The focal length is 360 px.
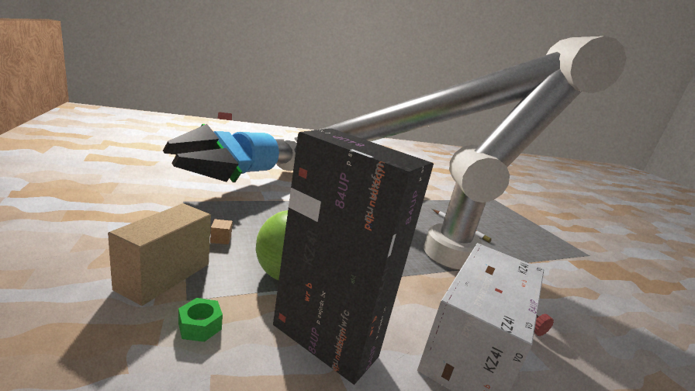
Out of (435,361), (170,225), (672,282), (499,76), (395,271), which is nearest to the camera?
(395,271)

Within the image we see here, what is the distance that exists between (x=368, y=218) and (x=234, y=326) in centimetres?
17.1

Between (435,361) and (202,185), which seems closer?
(435,361)

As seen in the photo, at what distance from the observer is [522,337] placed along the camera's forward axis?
0.262m

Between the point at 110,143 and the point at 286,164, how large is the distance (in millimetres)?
339

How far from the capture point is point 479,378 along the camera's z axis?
0.285 meters

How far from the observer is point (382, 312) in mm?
281

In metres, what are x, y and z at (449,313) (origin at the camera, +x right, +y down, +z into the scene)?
(0.080, 0.093, 0.284)

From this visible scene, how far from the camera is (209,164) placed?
1.588 ft

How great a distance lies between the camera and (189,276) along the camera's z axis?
374mm

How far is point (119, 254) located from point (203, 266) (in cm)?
9.0

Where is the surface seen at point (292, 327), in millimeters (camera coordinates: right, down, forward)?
(-48, 115, 317)

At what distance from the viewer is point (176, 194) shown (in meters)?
0.538

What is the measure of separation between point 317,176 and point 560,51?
339mm

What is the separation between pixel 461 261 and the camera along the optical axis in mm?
473

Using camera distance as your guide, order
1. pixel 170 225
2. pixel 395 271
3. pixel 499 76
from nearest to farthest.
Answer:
1. pixel 395 271
2. pixel 170 225
3. pixel 499 76

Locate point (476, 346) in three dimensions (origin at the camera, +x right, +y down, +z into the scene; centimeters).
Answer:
(9.9, 11.6, 27.9)

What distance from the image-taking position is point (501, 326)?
0.881ft

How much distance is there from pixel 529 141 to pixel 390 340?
0.281 meters

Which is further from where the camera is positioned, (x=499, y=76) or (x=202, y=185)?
(x=202, y=185)

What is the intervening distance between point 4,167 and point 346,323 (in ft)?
1.842

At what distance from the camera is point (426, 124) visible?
51.7cm
